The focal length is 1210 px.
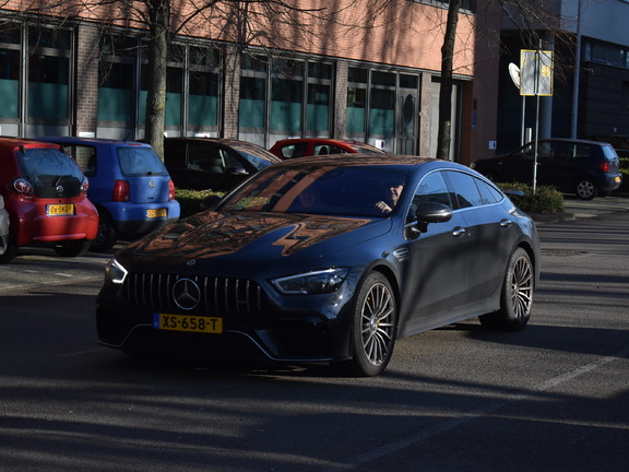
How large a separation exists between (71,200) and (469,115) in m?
27.5

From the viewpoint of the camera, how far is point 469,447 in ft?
20.3

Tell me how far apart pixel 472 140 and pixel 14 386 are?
3415 cm

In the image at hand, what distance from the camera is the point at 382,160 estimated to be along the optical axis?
947cm

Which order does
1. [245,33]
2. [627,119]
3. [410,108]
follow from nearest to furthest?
[245,33]
[410,108]
[627,119]

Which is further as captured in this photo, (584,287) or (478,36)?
(478,36)

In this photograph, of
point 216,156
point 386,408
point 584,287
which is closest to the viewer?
point 386,408

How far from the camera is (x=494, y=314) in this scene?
10.2 metres

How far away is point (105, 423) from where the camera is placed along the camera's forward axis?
6557 mm

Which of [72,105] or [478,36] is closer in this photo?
[72,105]

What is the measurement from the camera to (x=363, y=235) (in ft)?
26.6

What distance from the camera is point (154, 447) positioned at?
6044mm

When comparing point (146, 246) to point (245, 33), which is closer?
point (146, 246)

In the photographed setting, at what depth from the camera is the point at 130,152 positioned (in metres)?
16.5

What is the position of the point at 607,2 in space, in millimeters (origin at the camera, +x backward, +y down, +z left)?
(-51134, -9855, -12393)

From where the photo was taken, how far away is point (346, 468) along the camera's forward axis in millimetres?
5693

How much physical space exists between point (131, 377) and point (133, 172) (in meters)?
8.74

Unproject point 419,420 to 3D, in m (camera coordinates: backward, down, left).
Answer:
(-6.80, 1.04, -0.59)

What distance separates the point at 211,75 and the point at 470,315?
20.1 metres

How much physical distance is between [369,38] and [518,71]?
8915mm

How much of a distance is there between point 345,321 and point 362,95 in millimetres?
27450

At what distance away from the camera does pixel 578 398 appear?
7.51m

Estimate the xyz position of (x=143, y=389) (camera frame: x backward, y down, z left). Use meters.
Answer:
(-7.49, 0.95, 1.06)
